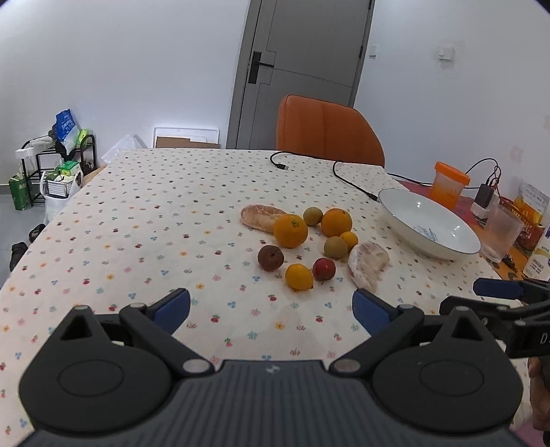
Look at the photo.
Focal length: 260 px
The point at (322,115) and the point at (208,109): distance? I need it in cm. ~109.7 cm.
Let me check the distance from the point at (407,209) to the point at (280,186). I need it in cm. ~25.0 cm.
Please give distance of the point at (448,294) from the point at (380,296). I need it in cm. ~11.5 cm.
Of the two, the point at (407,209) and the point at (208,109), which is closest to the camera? The point at (407,209).
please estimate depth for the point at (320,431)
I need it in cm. ~3.8 cm.
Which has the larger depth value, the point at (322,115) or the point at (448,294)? The point at (322,115).
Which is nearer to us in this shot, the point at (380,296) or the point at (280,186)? The point at (380,296).
